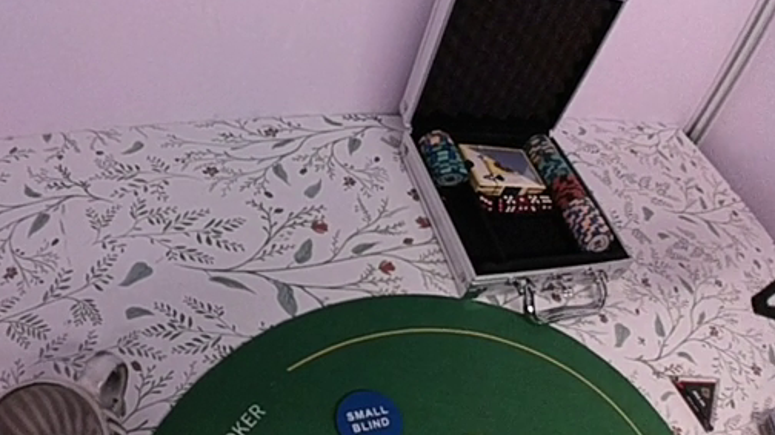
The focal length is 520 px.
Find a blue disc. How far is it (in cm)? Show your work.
Position in the image: (366, 418)
Edge pixels: (335, 421), (402, 421)
Size in pixels = 402 - 335 = 67 px
True size: about 4.9 cm
Distance from the camera = focal length * true size / size in pixels = 520 * 4.9 / 67 = 38.0 cm
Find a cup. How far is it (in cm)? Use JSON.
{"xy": [45, 426], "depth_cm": 28.4}
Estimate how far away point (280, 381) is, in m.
0.377
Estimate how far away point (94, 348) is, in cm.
36.7
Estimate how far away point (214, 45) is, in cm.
50.3
